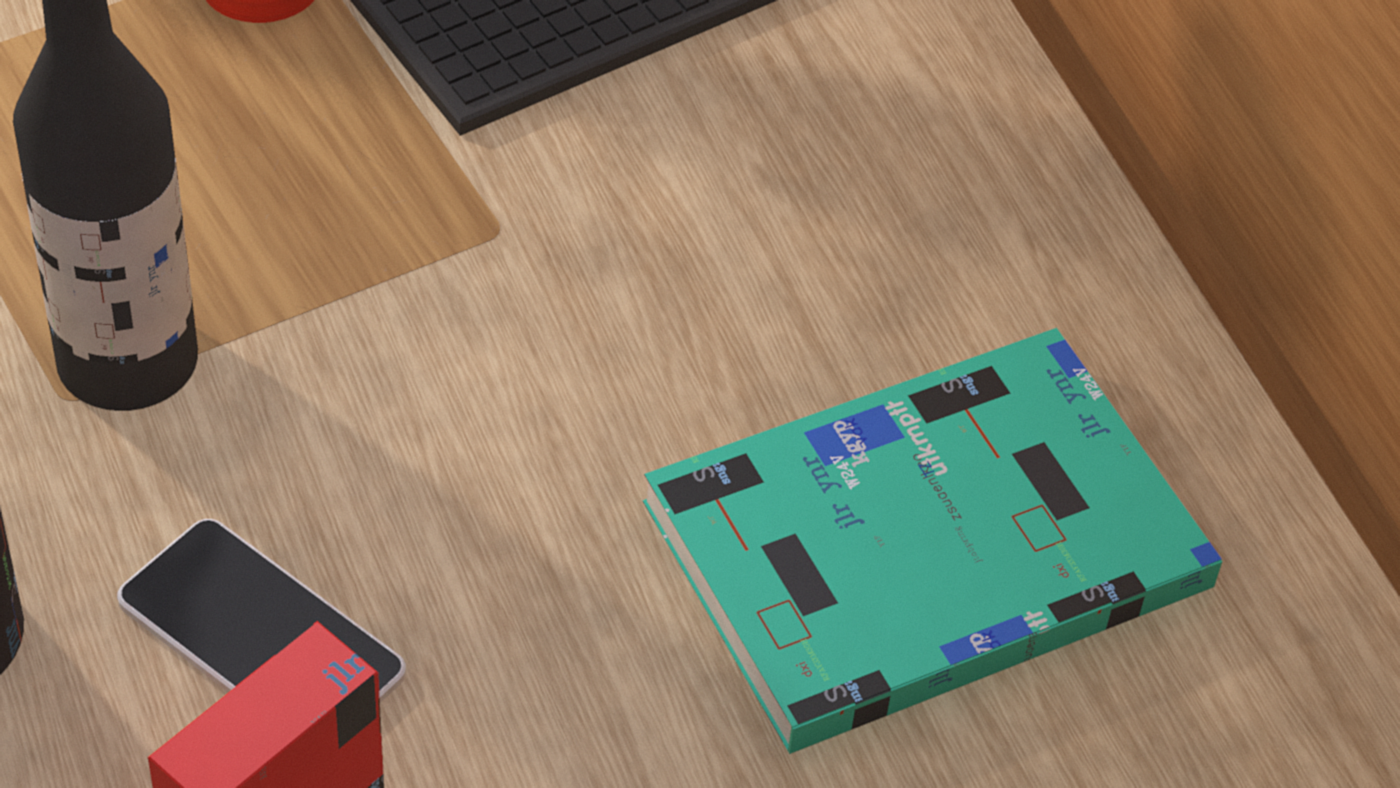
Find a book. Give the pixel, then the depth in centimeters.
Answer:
(926, 537), 155.0 centimeters

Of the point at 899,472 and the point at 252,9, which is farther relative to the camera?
the point at 252,9

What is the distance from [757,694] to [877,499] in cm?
12.6

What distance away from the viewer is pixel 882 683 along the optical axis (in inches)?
58.75

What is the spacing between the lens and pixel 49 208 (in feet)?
4.876

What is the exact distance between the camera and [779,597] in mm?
1521

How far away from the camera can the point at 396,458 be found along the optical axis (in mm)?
1593

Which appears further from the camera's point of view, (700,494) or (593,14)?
(593,14)

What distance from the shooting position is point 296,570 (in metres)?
1.545

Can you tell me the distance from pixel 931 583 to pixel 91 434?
0.449 metres

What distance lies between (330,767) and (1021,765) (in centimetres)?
37.1

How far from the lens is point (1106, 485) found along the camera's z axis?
62.09 inches

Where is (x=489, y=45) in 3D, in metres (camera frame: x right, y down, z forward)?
(-0.123, -0.204, 1.769)

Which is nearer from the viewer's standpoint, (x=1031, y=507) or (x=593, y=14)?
(x=1031, y=507)

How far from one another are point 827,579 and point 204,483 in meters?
0.330

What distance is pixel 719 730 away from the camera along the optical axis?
58.99 inches

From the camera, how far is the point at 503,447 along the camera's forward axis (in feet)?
5.254

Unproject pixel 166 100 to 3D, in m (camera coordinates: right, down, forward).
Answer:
(-0.263, -0.145, 1.487)
